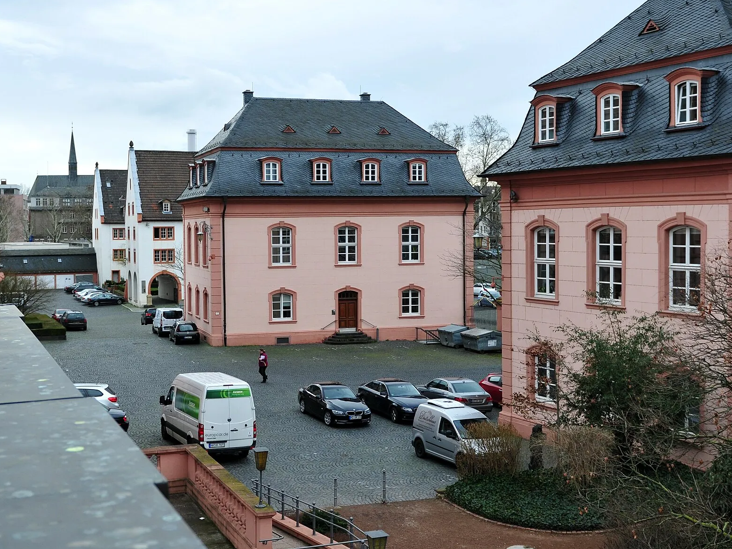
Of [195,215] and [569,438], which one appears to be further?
[195,215]

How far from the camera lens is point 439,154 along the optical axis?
1846 inches

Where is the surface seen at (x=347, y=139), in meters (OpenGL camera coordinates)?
(-0.97, 7.04, -45.84)

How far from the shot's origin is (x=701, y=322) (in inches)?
736

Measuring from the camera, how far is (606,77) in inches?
936

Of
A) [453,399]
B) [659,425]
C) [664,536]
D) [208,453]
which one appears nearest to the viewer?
[664,536]

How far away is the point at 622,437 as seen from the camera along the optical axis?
19483 millimetres

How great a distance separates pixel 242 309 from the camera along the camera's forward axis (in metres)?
43.4

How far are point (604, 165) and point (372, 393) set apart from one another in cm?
1106

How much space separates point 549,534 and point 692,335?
16.6 feet

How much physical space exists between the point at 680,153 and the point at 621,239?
2.91m

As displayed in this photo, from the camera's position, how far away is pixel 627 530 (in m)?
13.4

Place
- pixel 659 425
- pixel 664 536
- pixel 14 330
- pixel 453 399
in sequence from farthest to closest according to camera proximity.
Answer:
1. pixel 453 399
2. pixel 659 425
3. pixel 664 536
4. pixel 14 330

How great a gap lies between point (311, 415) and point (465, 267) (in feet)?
65.7

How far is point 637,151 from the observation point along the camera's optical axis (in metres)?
21.7

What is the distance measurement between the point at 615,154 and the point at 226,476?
40.8 feet

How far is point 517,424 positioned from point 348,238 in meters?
21.3

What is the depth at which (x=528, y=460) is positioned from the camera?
22399mm

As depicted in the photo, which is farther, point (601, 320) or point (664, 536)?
point (601, 320)

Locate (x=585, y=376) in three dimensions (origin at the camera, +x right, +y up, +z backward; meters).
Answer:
(4.79, -2.22, -19.47)

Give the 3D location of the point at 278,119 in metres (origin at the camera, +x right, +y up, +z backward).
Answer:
(-4.59, 8.12, -45.83)

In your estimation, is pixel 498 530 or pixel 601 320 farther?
pixel 601 320

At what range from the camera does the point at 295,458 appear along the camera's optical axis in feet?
75.7
